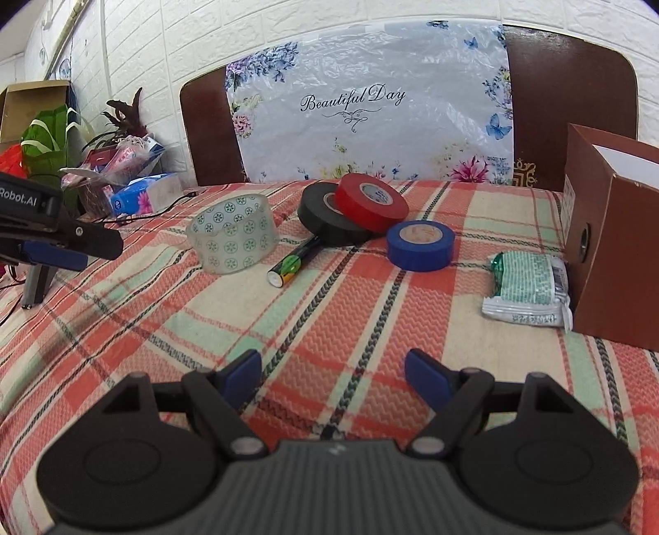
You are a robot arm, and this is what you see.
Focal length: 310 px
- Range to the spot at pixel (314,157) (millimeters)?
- Its depth is about 471 mm.
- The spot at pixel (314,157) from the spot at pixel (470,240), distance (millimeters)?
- The distance is about 319 mm.
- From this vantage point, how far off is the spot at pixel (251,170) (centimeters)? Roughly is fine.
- 54 cm or so.
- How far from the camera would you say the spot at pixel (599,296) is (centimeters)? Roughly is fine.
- Depth: 13 cm.
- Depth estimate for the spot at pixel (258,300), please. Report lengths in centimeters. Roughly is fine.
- Estimated at 22 cm.
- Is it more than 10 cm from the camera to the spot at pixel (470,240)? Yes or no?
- yes
